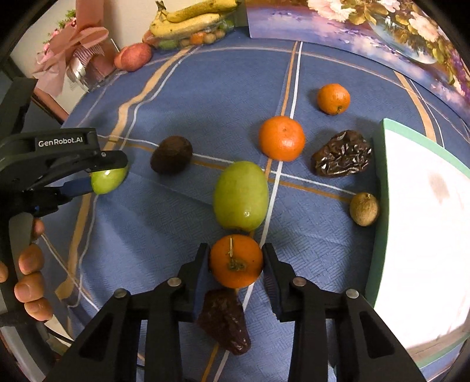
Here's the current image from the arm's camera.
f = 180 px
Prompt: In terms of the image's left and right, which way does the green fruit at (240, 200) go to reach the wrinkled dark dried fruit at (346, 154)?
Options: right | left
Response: right

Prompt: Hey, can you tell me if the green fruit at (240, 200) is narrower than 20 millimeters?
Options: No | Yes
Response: No

